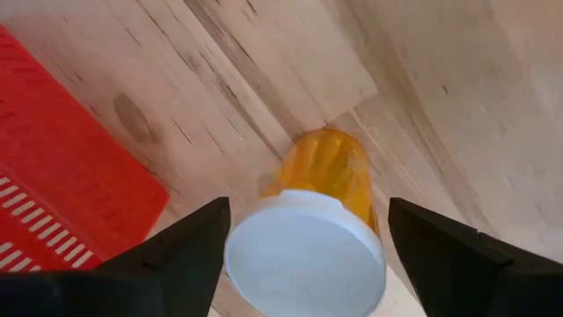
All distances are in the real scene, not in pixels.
Between point (337, 290) and point (120, 93), the distance is 5 inches.
The distance from the camera to the pill bottle near (316, 230) is 3 inches.
In camera coordinates, point (120, 93) has a depth of 6 inches.
